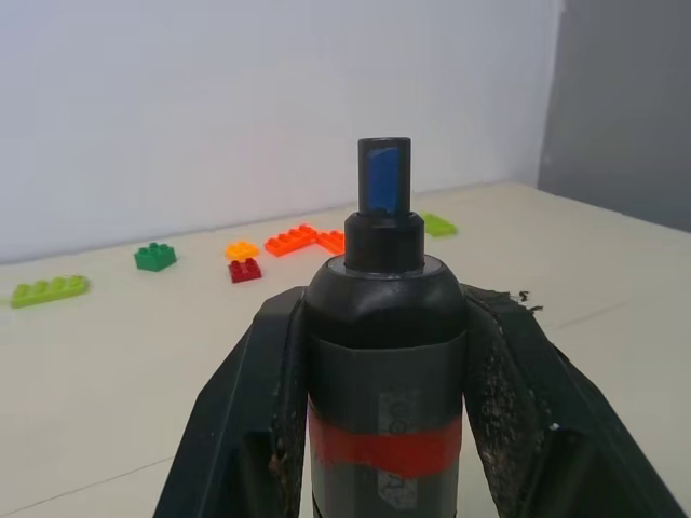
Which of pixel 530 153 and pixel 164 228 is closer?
pixel 164 228

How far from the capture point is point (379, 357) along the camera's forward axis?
0.077 metres

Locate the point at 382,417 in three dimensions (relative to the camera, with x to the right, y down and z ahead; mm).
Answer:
(7, 29, 80)

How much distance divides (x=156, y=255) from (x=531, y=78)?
2.204 feet

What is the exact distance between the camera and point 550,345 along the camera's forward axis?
6.8 centimetres

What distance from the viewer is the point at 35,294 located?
0.419 meters

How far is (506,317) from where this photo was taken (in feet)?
0.246

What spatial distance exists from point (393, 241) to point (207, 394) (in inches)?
1.64

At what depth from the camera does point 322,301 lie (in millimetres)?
81

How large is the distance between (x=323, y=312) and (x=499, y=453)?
3.9 cm

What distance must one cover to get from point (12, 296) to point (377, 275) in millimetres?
473

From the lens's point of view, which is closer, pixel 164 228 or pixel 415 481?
pixel 415 481

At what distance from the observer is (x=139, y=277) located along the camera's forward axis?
469 mm

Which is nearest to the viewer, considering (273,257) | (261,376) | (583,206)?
(261,376)

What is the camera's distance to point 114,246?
1.831 feet

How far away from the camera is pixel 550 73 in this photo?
74.1 centimetres

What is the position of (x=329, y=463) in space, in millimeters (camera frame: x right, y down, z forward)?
(-3, 42, 88)
